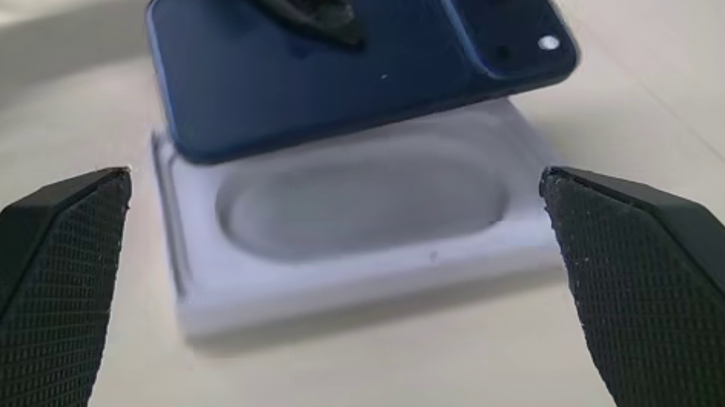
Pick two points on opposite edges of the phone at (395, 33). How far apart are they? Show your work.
Actual size ≈ 15.3 cm
Edge pixels: (160, 84), (550, 1)
Size in pixels = √((550 - 160)² + (84 - 1)²) = 399 px
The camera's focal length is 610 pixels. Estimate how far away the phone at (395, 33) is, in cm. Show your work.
Depth = focal length · actual size / size in pixels = 610 · 15.3 / 399 = 23.4 cm
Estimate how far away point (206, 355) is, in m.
0.205
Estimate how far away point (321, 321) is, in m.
0.214
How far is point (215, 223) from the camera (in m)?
0.242
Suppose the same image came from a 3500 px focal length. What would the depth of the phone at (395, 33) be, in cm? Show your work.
Depth = focal length · actual size / size in pixels = 3500 · 15.3 / 399 = 134.2 cm
